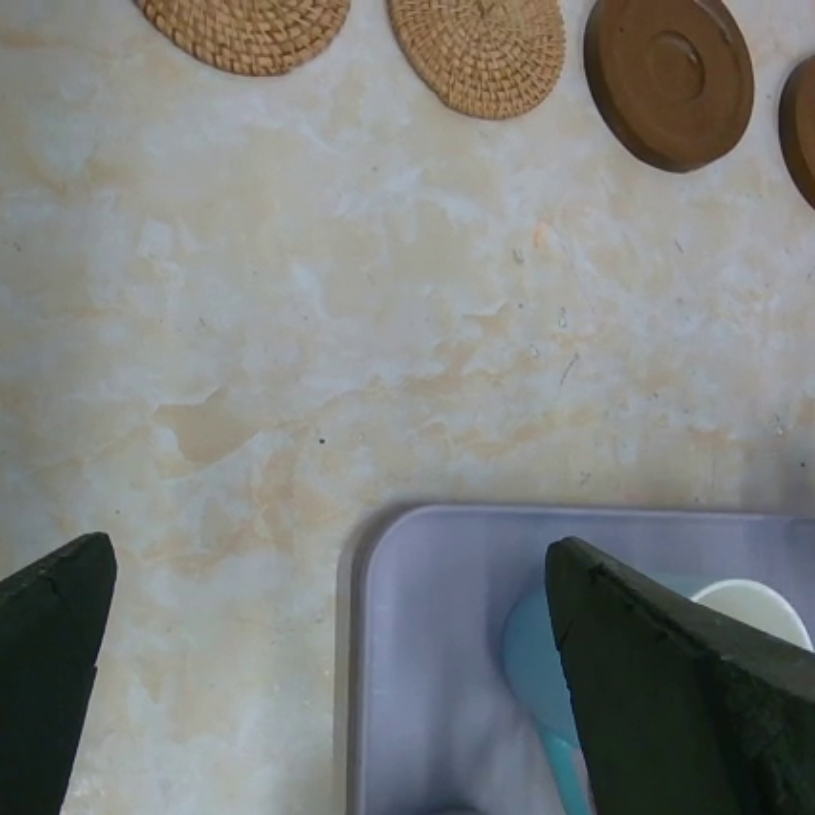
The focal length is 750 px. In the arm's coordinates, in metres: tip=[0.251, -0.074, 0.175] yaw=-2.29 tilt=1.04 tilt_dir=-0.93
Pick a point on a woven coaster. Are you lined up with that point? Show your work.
Woven coaster: pixel (492, 56)
Where the gripper would land if lowered straight down: (199, 559)
Error right in the image ≈ 0.136 m
Error up in the image ≈ 0.244 m
Image right, in the arm's axes = (cos(yaw), sin(yaw)) = (cos(-2.29), sin(-2.29)) = (-0.659, -0.752)
Image up, in the arm's axes = (-sin(yaw), cos(yaw)) = (0.752, -0.659)
Move = error right · image right + error up · image up = 0.136 · (-0.659, -0.752) + 0.244 · (0.752, -0.659) = (0.094, -0.263) m
New position = tip + move = (0.251, -0.074) + (0.094, -0.263) = (0.345, -0.337) m
Distance to move = √(0.094² + (-0.263)²) = 0.279 m
Lined up (within 0.02 m)? 0.279 ≥ 0.02, so no
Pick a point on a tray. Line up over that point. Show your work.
Tray: pixel (440, 735)
Where the gripper would land if lowered straight down: (199, 559)
Error right in the image ≈ 0.110 m
Error up in the image ≈ -0.078 m
Image right, in the arm's axes = (cos(yaw), sin(yaw)) = (cos(-2.29), sin(-2.29)) = (-0.659, -0.752)
Image up, in the arm's axes = (-sin(yaw), cos(yaw)) = (0.752, -0.659)
Move = error right · image right + error up · image up = 0.110 · (-0.659, -0.752) + (-0.078) · (0.752, -0.659) = (-0.131, -0.031) m
New position = tip + move = (0.251, -0.074) + (-0.131, -0.031) = (0.120, -0.105) m
Distance to move = √((-0.131)² + (-0.031)²) = 0.135 m
Lined up already (within 0.02 m)? 0.135 ≥ 0.02, so no
